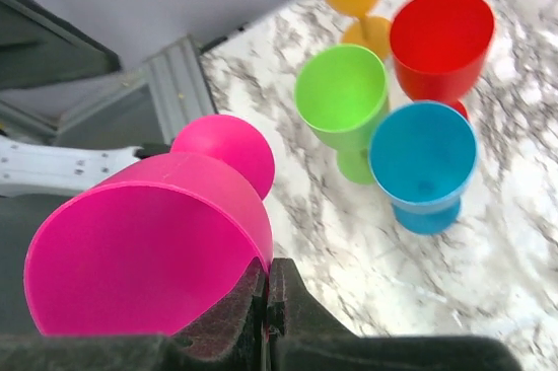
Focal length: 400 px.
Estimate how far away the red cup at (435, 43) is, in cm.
34.7
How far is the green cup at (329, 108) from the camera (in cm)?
35.5
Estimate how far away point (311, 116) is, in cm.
37.7
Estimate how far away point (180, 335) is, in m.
0.078
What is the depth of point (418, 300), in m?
0.439
